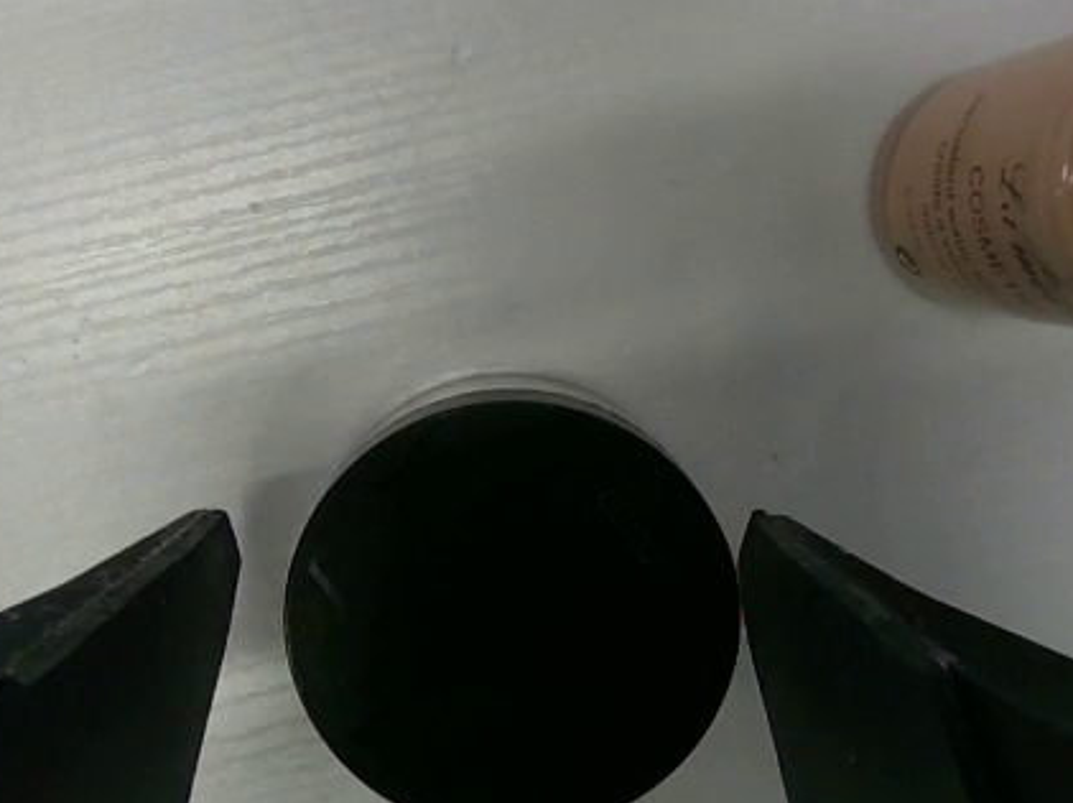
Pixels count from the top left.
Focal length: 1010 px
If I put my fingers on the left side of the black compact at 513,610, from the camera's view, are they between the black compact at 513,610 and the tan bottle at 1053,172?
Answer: no
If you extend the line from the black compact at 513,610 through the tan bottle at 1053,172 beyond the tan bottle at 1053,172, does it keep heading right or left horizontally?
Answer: right
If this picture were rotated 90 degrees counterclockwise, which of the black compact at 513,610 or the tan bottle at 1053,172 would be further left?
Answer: the tan bottle
